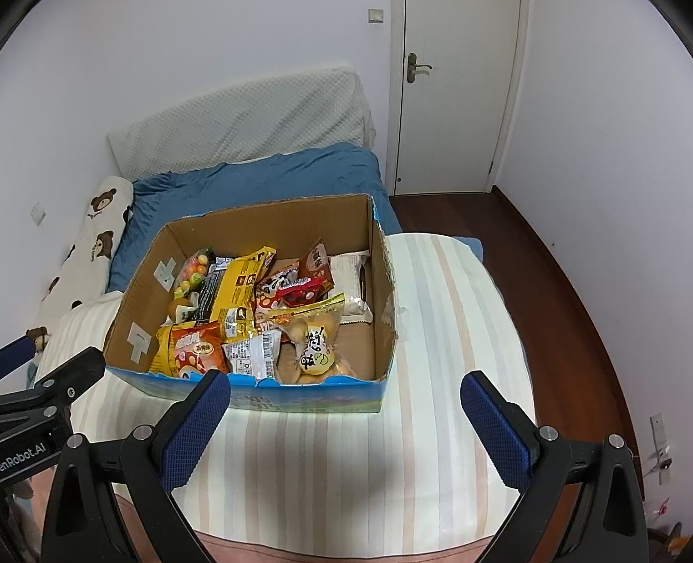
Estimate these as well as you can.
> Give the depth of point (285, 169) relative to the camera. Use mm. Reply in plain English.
The z-distance from the camera to point (285, 169) is 1518 millimetres.
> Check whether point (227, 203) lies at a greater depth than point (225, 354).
yes
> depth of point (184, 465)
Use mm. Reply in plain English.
Looking through the camera, point (184, 465) is about 63 millimetres away.
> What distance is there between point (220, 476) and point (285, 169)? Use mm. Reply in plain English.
The estimated distance from point (285, 169) to point (220, 476) is 1552 millimetres.
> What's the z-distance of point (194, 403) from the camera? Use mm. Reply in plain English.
Along the camera's viewing axis, point (194, 403) is 79 millimetres out.
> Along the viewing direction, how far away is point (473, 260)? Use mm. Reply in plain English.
From the viewpoint of this photo, point (473, 260) is 478 millimetres away.
